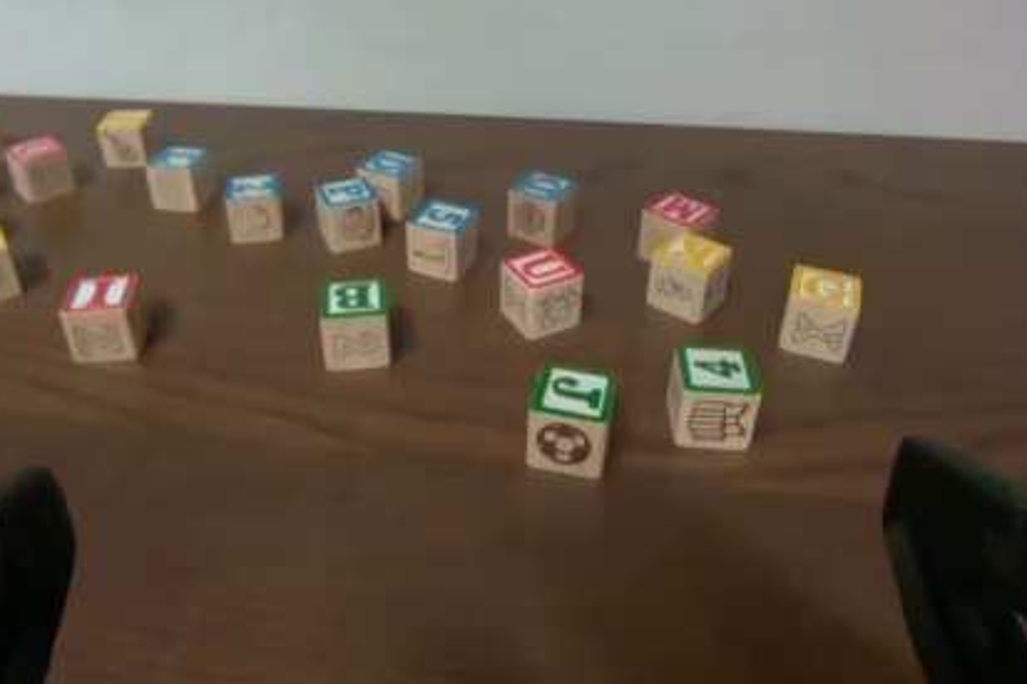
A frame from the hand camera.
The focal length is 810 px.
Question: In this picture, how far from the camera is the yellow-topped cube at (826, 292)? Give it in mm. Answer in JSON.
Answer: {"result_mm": 369}

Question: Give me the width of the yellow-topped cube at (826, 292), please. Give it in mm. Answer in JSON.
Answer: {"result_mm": 29}

